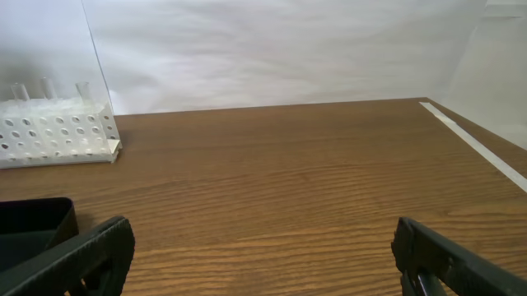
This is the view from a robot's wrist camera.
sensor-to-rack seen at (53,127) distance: 39.7 cm
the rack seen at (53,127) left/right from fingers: 33.2 cm to the left
